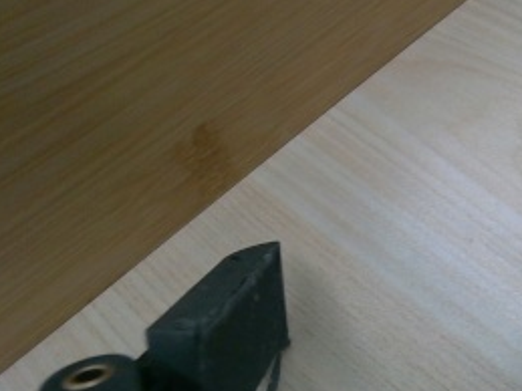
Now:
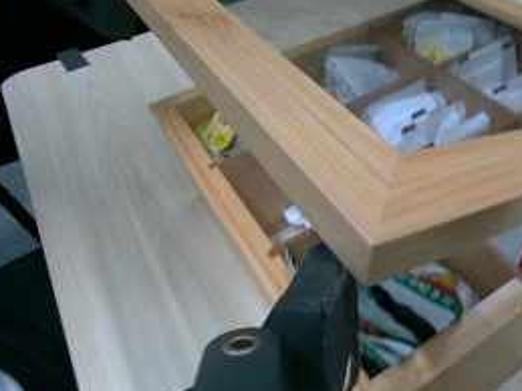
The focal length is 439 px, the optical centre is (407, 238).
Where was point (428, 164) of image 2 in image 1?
out of view
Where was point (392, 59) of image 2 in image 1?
out of view
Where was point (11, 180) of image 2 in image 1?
out of view
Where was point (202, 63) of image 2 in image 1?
out of view
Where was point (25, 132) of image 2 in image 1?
out of view
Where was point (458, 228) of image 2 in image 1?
out of view
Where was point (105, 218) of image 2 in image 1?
out of view
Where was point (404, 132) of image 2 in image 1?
out of view
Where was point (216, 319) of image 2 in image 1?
out of view
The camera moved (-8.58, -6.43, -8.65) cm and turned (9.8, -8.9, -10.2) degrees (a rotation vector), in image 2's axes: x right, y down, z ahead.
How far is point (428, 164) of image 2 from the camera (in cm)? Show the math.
Match in image 1: out of view, so can't triangulate
Depth by eye ≈ 10.4 cm
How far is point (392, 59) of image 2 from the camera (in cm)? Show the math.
Match in image 1: out of view, so can't triangulate
Depth by eye ≈ 29.1 cm
